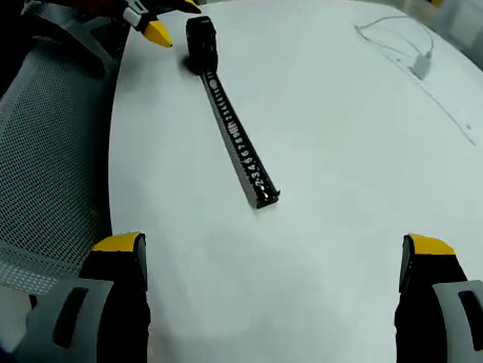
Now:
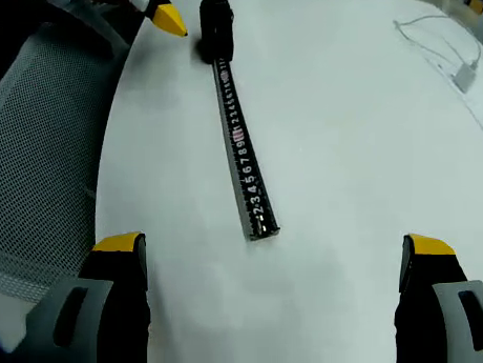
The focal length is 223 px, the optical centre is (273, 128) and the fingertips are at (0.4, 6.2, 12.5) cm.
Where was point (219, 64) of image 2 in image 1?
[207, 74]
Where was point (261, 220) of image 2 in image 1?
[263, 190]
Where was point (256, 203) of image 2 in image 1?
[257, 178]
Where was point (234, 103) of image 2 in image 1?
[226, 104]
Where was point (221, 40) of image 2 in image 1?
[208, 54]
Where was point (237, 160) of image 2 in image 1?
[237, 148]
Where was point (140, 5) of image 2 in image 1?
[133, 21]
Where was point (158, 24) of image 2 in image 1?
[148, 38]
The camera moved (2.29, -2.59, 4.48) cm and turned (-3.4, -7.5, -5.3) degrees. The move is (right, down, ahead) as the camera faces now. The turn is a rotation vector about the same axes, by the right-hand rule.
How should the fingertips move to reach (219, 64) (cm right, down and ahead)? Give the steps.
Same point in image 1: (207, 74)
Lens distortion: too large to triangulate
Depth by eye ≈ 28.2 cm
Right of the camera ≈ -7.1 cm
Down from the camera ≈ -8.4 cm
From the fingertips = (right, down, depth) − fingertips = (-7.1, -8.4, 28.2) − (0.4, 6.2, 12.5) = (-7.5, -14.6, 15.7) cm
Would the fingertips close on that exact spot? no
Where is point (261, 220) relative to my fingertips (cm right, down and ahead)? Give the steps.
Same point in image 1: (263, 190)
Lens distortion: too large to triangulate
Depth by eye ≈ 16.5 cm
Right of the camera ≈ -0.9 cm
Down from the camera ≈ 7.3 cm
From the fingertips = (right, down, depth) − fingertips = (-0.9, 7.3, 16.5) − (0.4, 6.2, 12.5) = (-1.3, 1.1, 4.0) cm
Would the fingertips close on that exact spot? no
